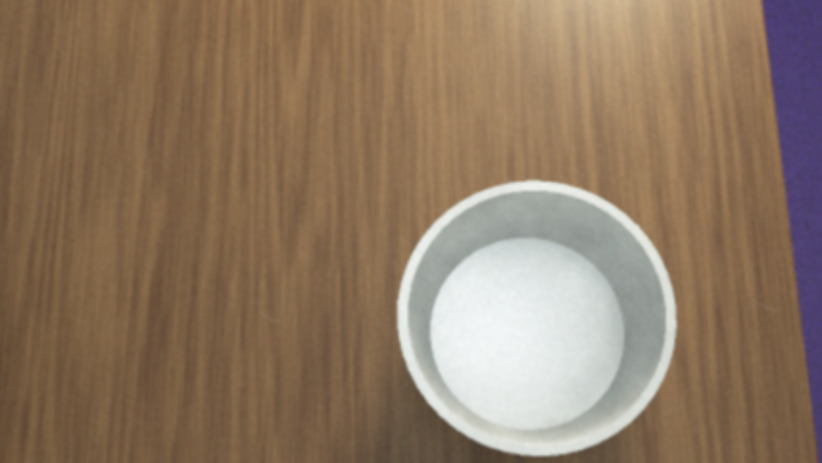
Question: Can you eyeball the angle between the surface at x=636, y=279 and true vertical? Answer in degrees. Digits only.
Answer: 8

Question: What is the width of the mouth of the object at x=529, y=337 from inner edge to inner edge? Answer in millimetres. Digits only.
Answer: 138

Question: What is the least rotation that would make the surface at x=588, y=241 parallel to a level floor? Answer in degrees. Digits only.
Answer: 76

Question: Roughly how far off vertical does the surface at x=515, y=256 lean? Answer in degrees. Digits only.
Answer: 90

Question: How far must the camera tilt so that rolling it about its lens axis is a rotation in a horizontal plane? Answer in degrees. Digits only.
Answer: 16

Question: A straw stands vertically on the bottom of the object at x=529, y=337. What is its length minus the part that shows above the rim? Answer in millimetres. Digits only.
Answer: 65

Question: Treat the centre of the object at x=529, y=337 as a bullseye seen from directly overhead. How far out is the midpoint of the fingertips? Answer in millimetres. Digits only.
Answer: 99

